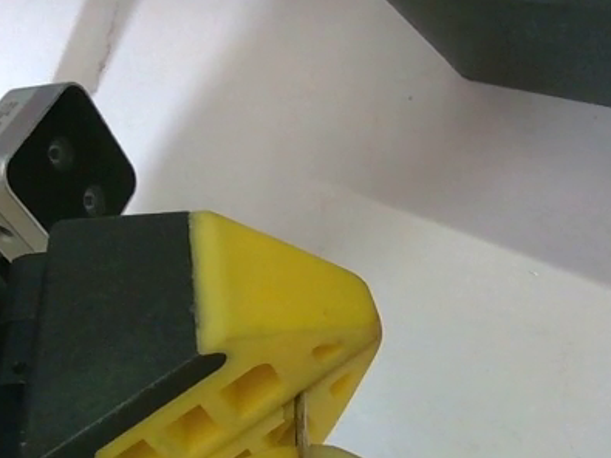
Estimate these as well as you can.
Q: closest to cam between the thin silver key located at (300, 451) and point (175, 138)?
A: I'd say the thin silver key located at (300, 451).
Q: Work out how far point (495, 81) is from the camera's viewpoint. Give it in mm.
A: Estimated at 208 mm.
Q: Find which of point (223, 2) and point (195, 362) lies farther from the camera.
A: point (223, 2)
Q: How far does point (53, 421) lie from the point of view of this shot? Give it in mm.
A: 90 mm from the camera.
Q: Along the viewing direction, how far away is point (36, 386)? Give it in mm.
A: 96 mm, roughly.
